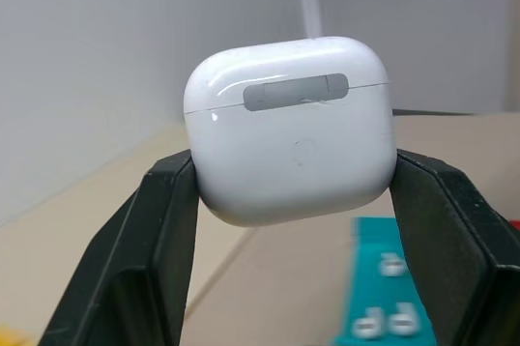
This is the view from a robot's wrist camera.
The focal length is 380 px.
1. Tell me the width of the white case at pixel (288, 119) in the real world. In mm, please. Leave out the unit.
48
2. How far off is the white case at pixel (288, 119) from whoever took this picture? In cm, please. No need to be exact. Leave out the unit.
9
